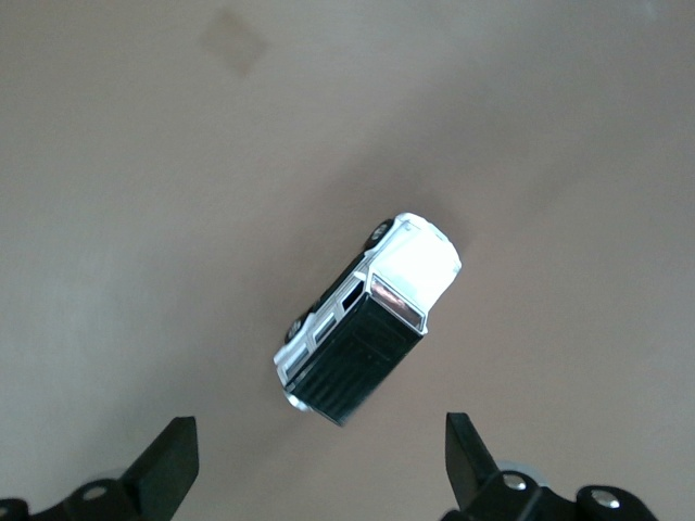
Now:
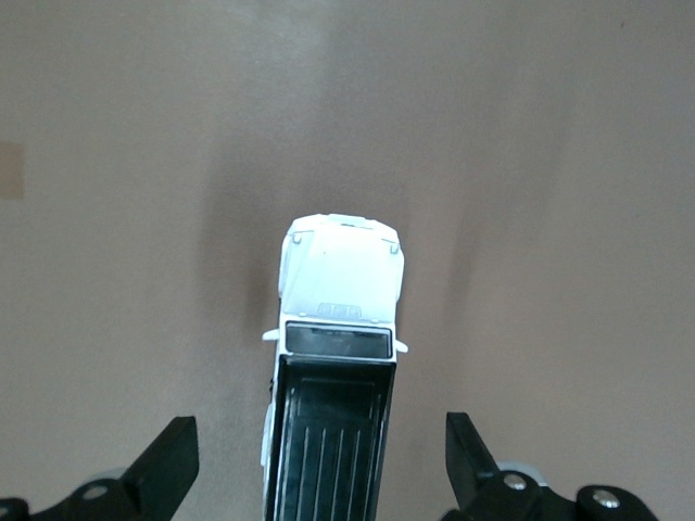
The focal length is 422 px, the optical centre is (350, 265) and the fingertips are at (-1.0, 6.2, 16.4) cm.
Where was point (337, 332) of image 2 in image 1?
[396, 297]
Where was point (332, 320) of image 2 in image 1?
[397, 289]
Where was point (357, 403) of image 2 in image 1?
[389, 346]
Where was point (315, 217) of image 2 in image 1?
[421, 220]
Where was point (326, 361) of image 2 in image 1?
[388, 311]
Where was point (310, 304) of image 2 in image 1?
[391, 271]
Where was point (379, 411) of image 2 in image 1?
[394, 358]
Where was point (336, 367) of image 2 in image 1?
[392, 318]
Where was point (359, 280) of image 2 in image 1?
[425, 275]
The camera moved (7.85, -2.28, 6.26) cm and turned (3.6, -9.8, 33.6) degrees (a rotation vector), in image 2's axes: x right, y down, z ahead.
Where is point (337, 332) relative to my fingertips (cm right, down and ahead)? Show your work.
In image 1: (396, 297)
Lens distortion: small
Corrected for the turn = (396, 297) rotated by (-3.6, 9.8, -33.6) degrees = (486, 271)
Disparity in x = 486 − 337 = 149 px
Pixels from centre = 486 − 350 = 136 px
Depth = (focal length × move right − pixels from centre × move ahead) ÷ disparity = (422 × 7.85 − 136 × 6.26) ÷ 149 = (3312.7 − 851.36) ÷ 149 = 2461.34 ÷ 149 = 16.5 cm
Right of the camera = (x − centre x) × depth ÷ focal length = (337 − 350) × 16.5 ÷ 422 = -0.5 cm
Down from the camera = (y − centre y) × depth ÷ focal length = (332 − 265) × 16.5 ÷ 422 = 2.6 cm
Offset = (right, down, depth) − fingertips = (-0.5, 2.6, 16.5) − (-1.0, 6.2, 16.4) = (0.5, -3.6, 0.1) cm
Between the fingers? no
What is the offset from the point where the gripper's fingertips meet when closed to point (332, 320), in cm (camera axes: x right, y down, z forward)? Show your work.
In image 1: (397, 289)
Lens distortion: small
Corrected for the turn = (397, 289) rotated by (-3.6, 9.8, -33.6) degrees = (482, 263)
Disparity in x = 482 − 332 = 150 px
Pixels from centre = 482 − 350 = 132 px
Depth = (focal length × move right − pixels from centre × move ahead) ÷ disparity = (422 × 7.85 − 132 × 6.26) ÷ 150 = (3312.7 − 826.32) ÷ 150 = 2486.38 ÷ 150 = 16.6 cm
Right of the camera = (x − centre x) × depth ÷ focal length = (332 − 350) × 16.6 ÷ 422 = -0.7 cm
Down from the camera = (y − centre y) × depth ÷ focal length = (320 − 265) × 16.6 ÷ 422 = 2.2 cm
Offset = (right, down, depth) − fingertips = (-0.7, 2.2, 16.6) − (-1.0, 6.2, 16.4) = (0.3, -4.0, 0.2) cm
Between the fingers? no
